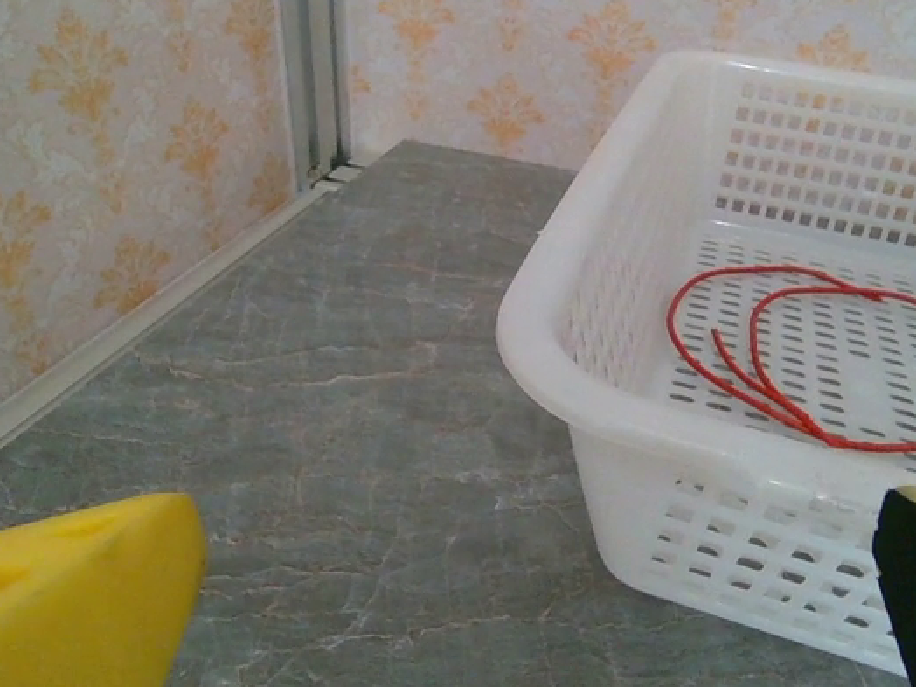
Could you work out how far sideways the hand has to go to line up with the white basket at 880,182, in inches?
Around 8.1 in right.
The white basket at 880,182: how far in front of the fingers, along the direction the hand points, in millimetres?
325 mm forward.
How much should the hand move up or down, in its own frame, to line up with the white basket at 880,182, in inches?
Go 2.3 in down.
